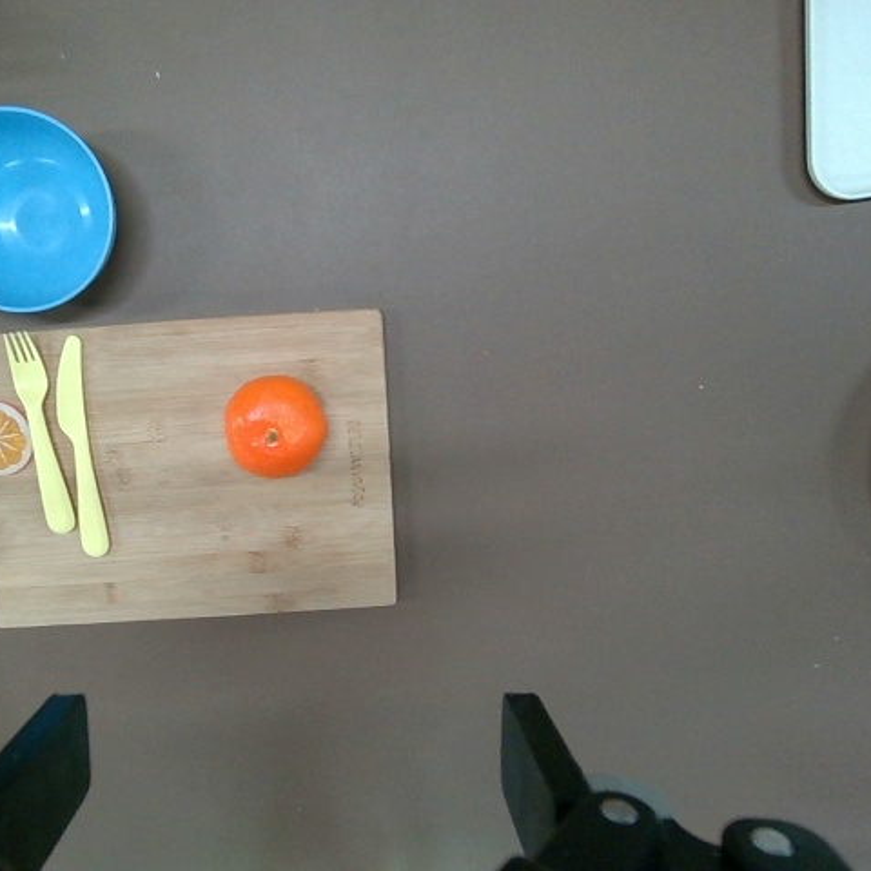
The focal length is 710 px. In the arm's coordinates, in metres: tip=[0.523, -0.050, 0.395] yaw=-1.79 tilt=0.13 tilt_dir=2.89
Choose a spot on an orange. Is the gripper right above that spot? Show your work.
Orange: at (276, 421)
Spot straight below the gripper: (330, 414)
Offset right in the image ≈ -0.036 m
Offset up in the image ≈ 0.005 m
Image right, in the arm's axes = (cos(yaw), sin(yaw)) = (cos(-1.79), sin(-1.79)) = (-0.217, -0.976)
Image up, in the arm's axes = (-sin(yaw), cos(yaw)) = (0.976, -0.217)
Move = offset right × image right + offset up × image up = -0.036 × (-0.217, -0.976) + 0.005 × (0.976, -0.217) = (0.013, 0.034) m
Goal = tip + move = (0.523, -0.050) + (0.013, 0.034) = (0.536, -0.016) m
Length of the move = √(0.013² + 0.034²) = 0.036 m
Lined up (within 0.02 m)? 0.036 ≥ 0.02, so no
